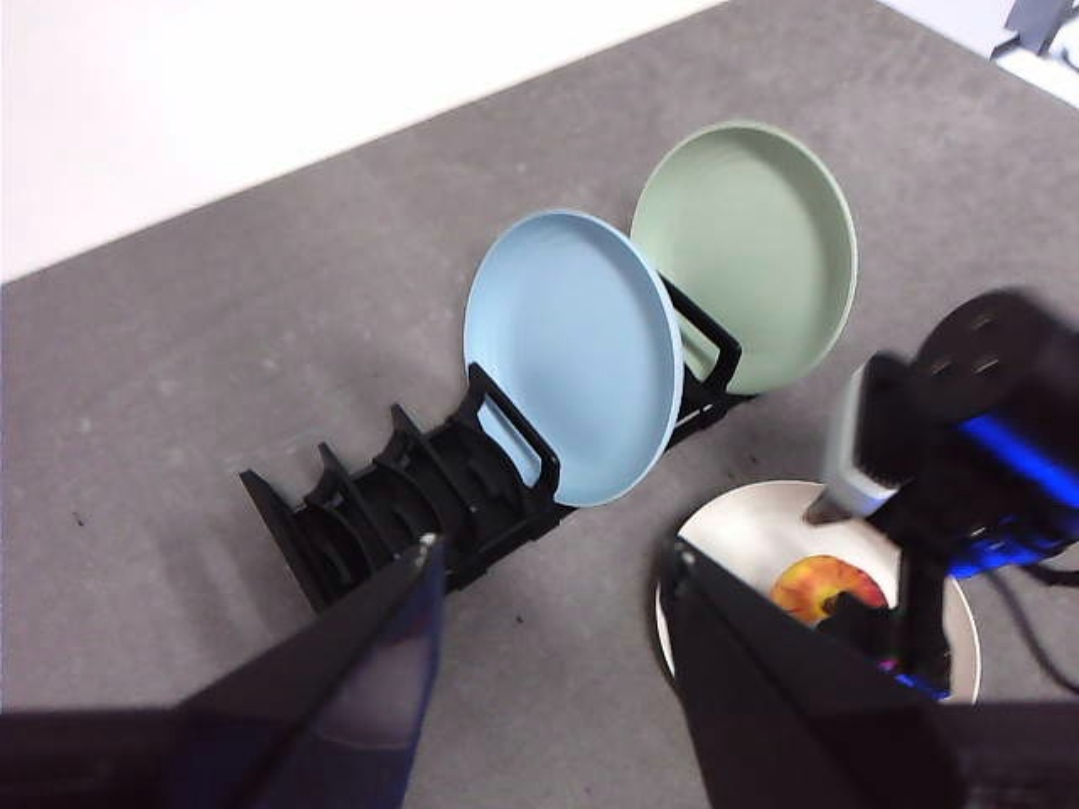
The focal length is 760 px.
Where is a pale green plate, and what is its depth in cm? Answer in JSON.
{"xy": [746, 257], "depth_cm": 58.8}
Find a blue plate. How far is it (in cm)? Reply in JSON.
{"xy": [574, 358], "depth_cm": 54.2}
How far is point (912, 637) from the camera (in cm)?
35.4
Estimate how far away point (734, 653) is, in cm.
9.5
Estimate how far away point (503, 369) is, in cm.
58.1
